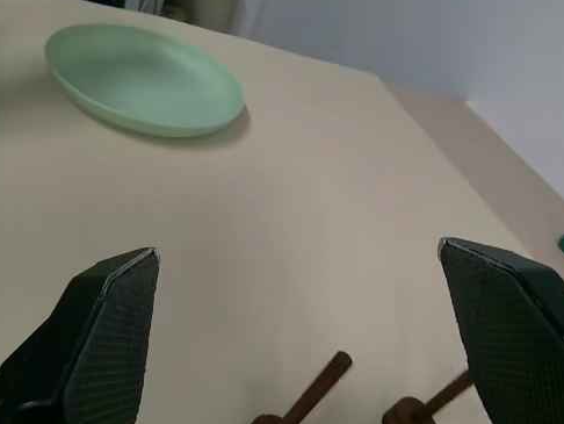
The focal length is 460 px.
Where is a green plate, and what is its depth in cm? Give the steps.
Pixel: (139, 79)
Endpoints: (46, 48), (238, 112)
Apparent size = √((238 - 46)² + (112 - 48)²) = 202 px
Actual size ≈ 18.8 cm
Depth = focal length × actual size / apparent size = 460 × 18.8 / 202 = 42.8 cm
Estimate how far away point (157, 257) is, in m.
0.102
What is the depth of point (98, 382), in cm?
6.7
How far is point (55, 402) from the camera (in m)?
0.057
